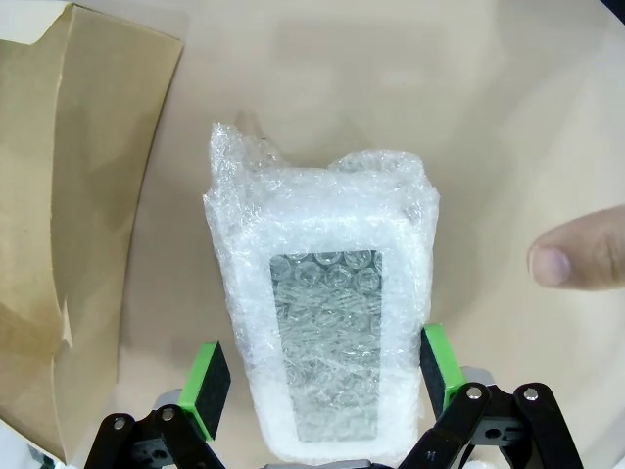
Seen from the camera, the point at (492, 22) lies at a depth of 14 cm.
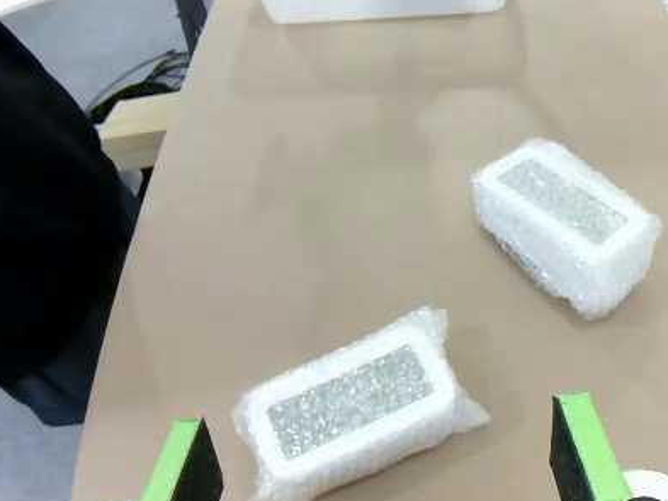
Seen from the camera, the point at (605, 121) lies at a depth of 57 cm.
